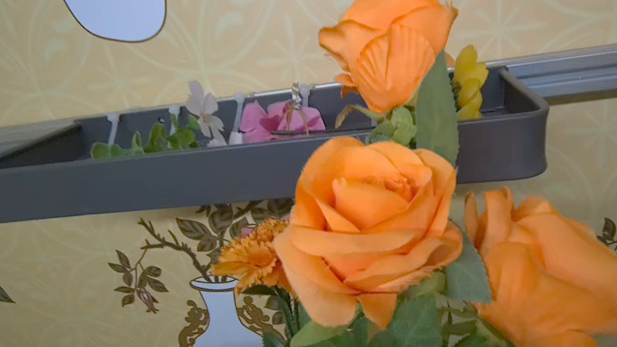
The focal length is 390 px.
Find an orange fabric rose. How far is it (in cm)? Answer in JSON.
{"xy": [369, 237], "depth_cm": 13.0}
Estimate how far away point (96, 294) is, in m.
0.51
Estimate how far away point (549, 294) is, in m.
0.14
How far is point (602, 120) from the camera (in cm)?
35.7
